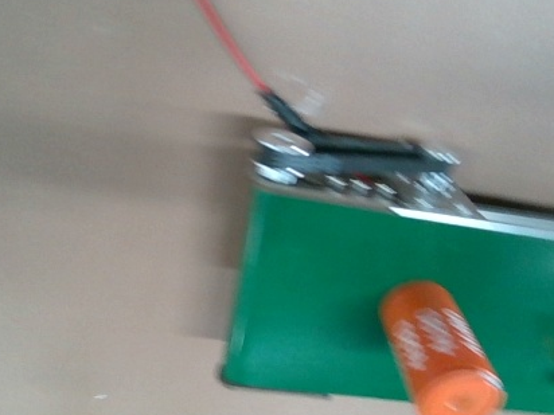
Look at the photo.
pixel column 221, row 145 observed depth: 34.5 cm.
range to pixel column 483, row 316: 33.5 cm.
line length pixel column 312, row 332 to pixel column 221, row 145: 13.6 cm.
